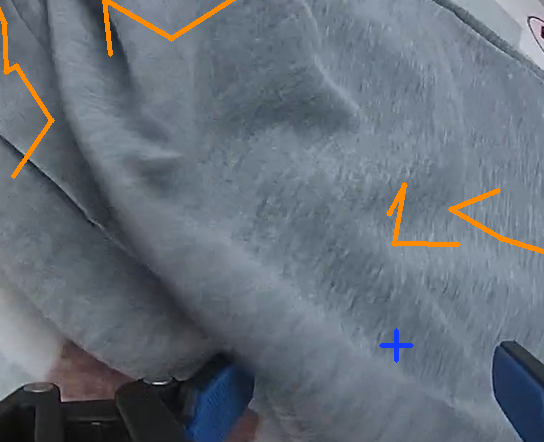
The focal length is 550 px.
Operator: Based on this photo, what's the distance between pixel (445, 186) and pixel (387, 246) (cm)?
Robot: About 5.8 cm.
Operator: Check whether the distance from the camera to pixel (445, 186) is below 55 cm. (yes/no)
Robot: Yes.
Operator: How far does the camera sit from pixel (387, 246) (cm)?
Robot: About 19.2 cm.
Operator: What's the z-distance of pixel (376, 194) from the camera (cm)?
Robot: About 19.9 cm.
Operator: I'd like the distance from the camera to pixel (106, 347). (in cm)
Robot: About 14.2 cm.
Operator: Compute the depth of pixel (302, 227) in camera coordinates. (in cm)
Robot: About 18.0 cm.
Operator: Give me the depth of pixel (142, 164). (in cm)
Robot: About 14.4 cm.
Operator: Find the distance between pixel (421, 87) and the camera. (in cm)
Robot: About 24.8 cm.
